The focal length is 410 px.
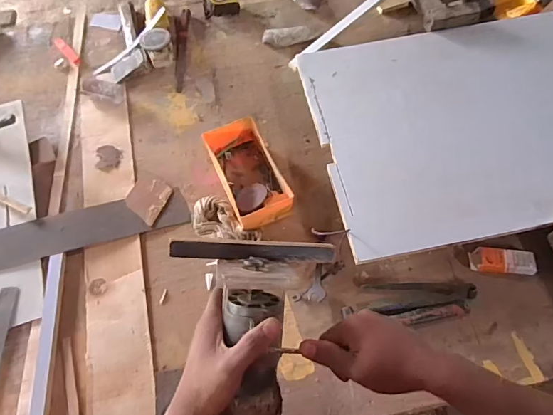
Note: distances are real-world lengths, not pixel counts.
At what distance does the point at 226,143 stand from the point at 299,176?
0.613 feet

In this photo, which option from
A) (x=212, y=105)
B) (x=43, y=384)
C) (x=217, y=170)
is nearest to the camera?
(x=43, y=384)

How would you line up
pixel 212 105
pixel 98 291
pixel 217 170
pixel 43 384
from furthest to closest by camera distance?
1. pixel 212 105
2. pixel 217 170
3. pixel 98 291
4. pixel 43 384

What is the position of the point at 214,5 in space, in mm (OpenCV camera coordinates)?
(-178, -580, 1174)

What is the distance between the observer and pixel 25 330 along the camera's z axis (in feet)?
2.61

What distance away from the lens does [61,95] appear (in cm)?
109.4

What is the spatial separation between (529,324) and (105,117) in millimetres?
1058

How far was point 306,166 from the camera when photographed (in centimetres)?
95.8

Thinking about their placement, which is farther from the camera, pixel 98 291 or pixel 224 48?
pixel 224 48

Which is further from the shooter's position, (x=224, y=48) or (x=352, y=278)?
(x=224, y=48)

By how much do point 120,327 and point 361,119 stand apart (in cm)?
69.1

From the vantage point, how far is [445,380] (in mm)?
400

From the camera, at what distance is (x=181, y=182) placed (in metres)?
0.96

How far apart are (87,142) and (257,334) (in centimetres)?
80.1

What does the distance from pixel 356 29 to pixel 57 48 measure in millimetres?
851

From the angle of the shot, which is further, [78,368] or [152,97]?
[152,97]

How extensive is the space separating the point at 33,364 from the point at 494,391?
0.79m

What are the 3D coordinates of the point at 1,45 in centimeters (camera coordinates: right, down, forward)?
(-77.6, -45.8, 115.4)

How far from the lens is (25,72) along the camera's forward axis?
1118mm

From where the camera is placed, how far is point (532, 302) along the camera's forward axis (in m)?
0.80

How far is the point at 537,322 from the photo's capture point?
77.1 centimetres

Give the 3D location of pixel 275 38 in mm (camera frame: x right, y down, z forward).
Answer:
(-4, -467, 1127)

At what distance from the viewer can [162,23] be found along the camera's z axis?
1.13m
